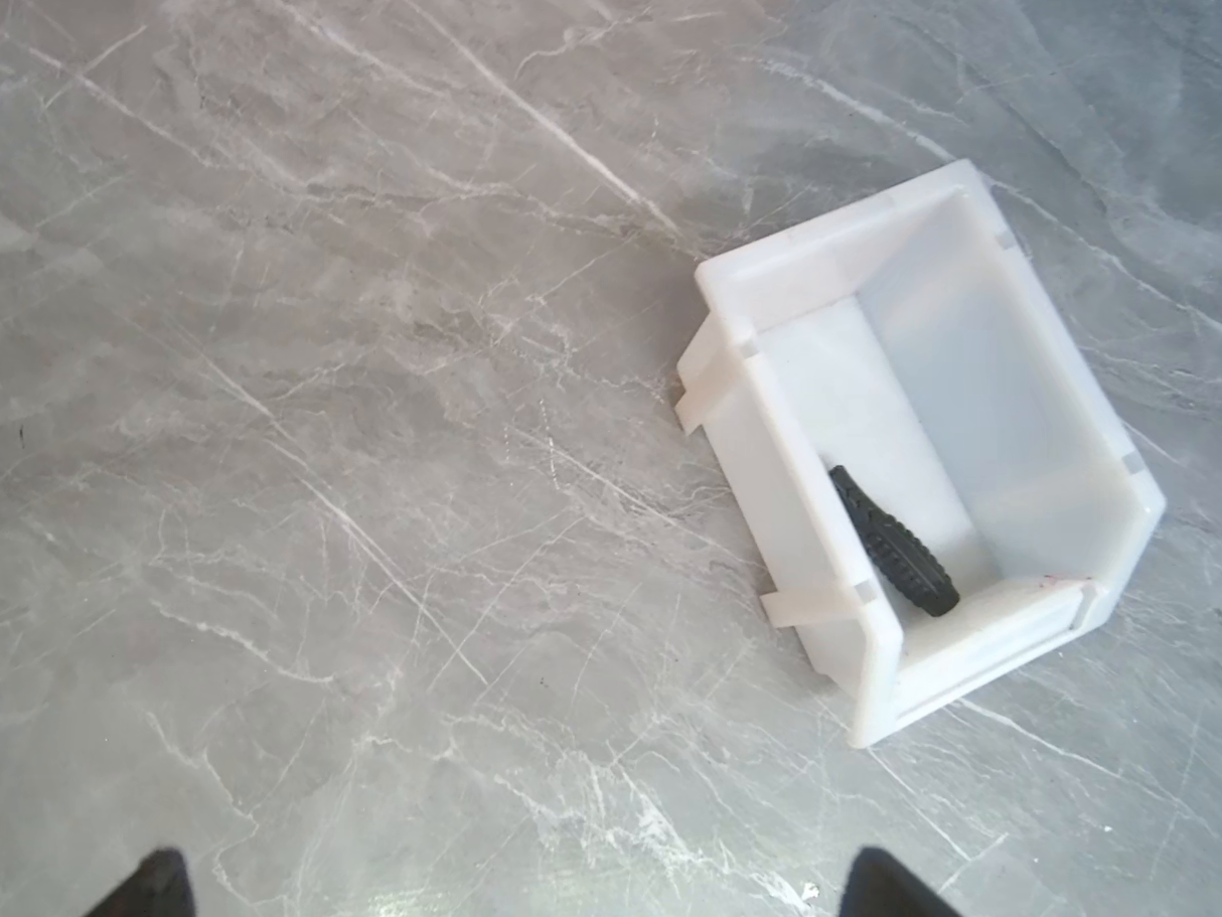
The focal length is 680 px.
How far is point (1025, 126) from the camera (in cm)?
36.2
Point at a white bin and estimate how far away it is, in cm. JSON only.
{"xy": [884, 353], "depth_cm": 32.8}
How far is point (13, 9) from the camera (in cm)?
35.2
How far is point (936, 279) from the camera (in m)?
0.282
